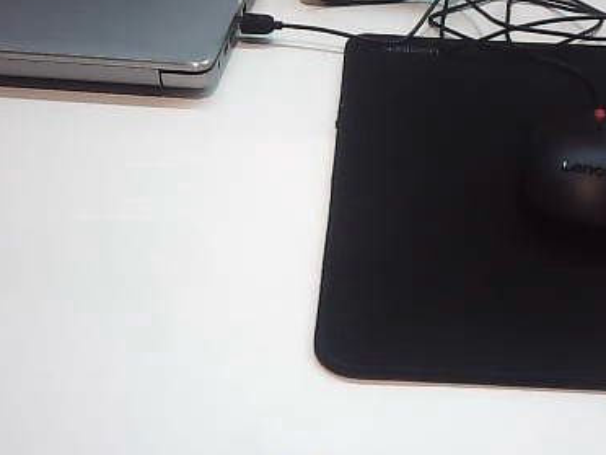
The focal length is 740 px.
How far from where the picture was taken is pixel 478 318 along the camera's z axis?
0.282m

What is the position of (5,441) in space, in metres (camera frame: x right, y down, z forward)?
(-0.094, 0.068, 0.249)

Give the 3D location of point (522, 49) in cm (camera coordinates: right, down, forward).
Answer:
(14.1, -11.5, 46.5)

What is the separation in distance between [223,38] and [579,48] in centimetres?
22.8

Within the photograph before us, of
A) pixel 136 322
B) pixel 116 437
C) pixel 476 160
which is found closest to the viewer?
pixel 116 437

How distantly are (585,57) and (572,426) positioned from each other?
288 mm

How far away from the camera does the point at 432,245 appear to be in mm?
317

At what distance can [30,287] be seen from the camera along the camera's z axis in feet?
1.001

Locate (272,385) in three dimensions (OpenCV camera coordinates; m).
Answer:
(-0.010, 0.055, 0.264)

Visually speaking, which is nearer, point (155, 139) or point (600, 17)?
point (155, 139)

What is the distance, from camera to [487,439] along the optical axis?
0.243 meters

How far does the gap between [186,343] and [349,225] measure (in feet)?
0.297

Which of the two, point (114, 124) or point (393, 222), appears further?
point (114, 124)

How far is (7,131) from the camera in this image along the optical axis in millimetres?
396

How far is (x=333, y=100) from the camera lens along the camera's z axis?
0.424m

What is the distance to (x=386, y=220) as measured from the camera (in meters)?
0.331

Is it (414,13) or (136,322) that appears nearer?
(136,322)

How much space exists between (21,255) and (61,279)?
0.025 m

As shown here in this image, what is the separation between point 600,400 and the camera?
0.254 m

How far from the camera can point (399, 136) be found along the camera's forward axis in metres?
0.387

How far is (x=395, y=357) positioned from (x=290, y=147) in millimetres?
151

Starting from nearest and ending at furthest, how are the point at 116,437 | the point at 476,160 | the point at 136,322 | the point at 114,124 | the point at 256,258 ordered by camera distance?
the point at 116,437, the point at 136,322, the point at 256,258, the point at 476,160, the point at 114,124

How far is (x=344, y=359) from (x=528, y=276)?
88 millimetres
